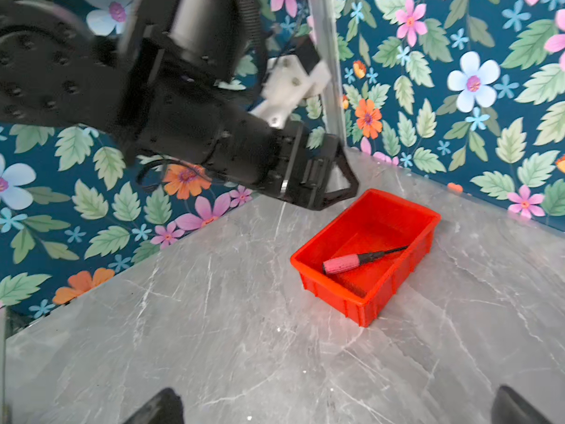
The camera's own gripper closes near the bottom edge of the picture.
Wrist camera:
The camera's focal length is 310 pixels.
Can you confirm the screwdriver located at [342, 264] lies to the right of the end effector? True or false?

True.

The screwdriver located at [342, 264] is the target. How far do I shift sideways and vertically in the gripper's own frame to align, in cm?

Go 3.0 centimetres right and 17.4 centimetres down.

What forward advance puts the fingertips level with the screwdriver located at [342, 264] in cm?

About 35.1 centimetres, forward only.

